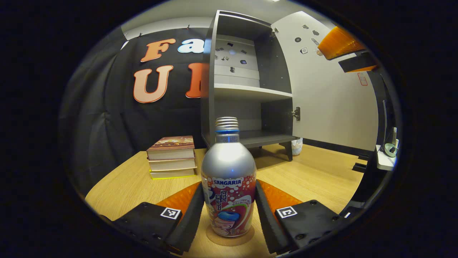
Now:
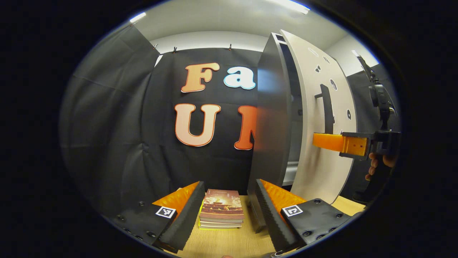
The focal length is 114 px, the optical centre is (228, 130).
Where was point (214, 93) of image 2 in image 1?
[168, 58]
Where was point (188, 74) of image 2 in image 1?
[148, 49]
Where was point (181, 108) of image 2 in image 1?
[140, 73]
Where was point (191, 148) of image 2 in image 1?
[147, 106]
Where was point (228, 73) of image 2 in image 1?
[182, 44]
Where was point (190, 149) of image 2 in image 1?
[146, 108]
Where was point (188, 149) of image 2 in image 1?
[144, 108]
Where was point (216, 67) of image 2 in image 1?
[173, 41]
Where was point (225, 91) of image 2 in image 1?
[178, 56]
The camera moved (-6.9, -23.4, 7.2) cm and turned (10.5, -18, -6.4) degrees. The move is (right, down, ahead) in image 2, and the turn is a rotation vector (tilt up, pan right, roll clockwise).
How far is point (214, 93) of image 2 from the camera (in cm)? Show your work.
Match in image 1: (168, 58)
Lens distortion: too large to triangulate
Depth ≈ 74.7 cm
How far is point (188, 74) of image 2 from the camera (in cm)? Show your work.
Match in image 1: (148, 49)
Lens distortion: too large to triangulate
Depth ≈ 76.1 cm
